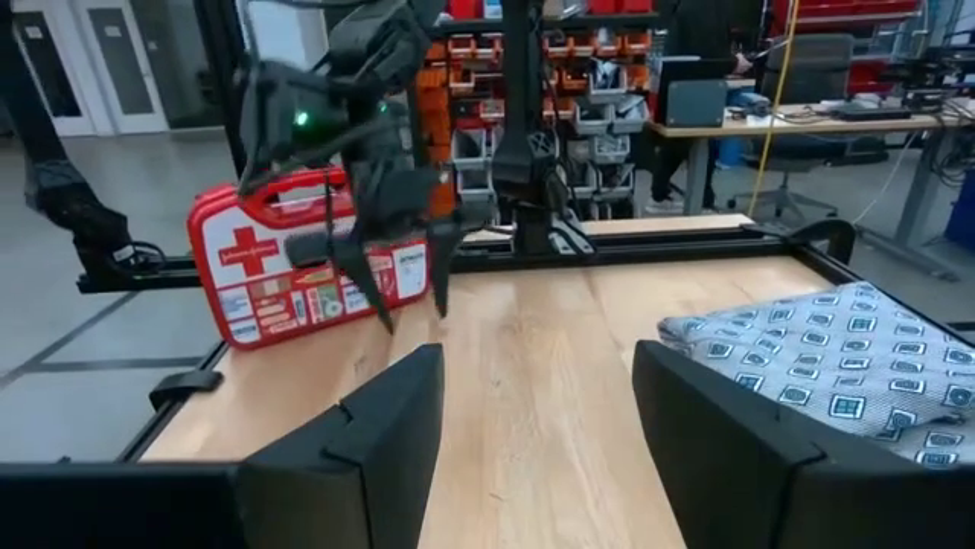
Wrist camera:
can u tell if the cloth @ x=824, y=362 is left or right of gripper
Going by the photo, right.
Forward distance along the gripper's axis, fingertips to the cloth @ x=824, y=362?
Approximately 23.0cm.
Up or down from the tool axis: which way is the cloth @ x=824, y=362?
It's down in the gripper's frame.
